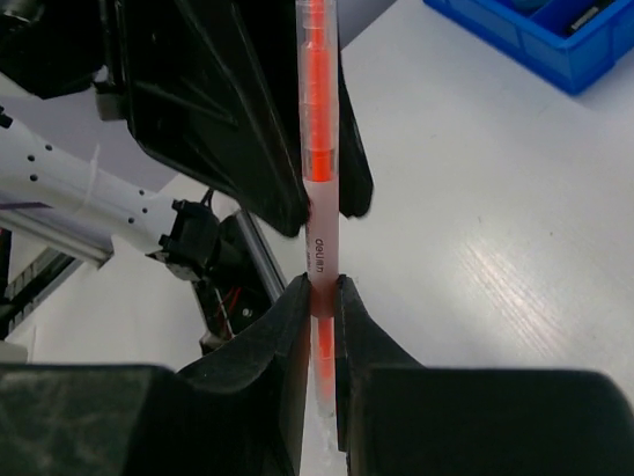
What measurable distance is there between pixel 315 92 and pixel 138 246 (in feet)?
1.572

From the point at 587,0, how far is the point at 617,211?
0.898ft

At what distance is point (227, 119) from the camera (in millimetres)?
136

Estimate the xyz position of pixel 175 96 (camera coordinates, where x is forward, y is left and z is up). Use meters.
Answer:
(0.150, 0.046, 0.046)

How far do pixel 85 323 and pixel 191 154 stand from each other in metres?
0.791

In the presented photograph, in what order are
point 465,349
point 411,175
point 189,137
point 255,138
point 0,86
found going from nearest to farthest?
point 255,138, point 189,137, point 0,86, point 465,349, point 411,175

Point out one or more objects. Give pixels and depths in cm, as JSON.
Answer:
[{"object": "orange pen", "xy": [319, 126], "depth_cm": 11.4}]

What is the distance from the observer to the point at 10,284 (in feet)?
3.517

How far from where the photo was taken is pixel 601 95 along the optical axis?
1.569ft

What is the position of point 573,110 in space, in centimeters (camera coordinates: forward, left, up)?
(49.0, -28.8, 14.3)

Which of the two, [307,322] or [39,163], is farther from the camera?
[39,163]

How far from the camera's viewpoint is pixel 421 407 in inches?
1.26

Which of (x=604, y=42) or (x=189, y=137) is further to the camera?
(x=604, y=42)

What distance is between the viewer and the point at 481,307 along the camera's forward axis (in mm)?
455

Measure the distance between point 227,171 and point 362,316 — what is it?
0.070m

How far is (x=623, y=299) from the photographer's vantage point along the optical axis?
38.7cm

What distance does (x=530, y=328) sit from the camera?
42.0 centimetres

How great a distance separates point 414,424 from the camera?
0.103 feet
